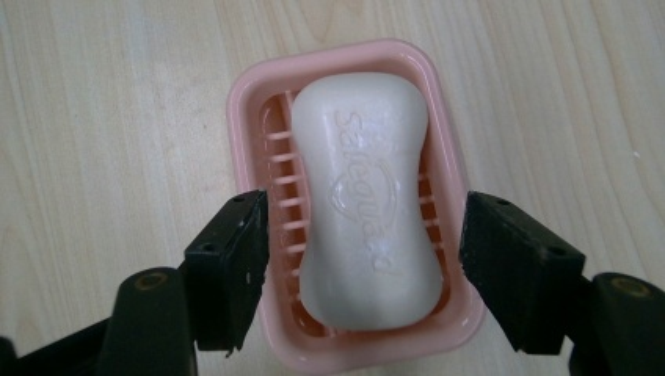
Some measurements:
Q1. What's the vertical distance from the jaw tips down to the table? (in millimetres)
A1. About 49 millimetres

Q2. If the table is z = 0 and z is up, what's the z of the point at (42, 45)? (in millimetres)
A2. About 0 millimetres

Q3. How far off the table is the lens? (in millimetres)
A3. About 162 millimetres

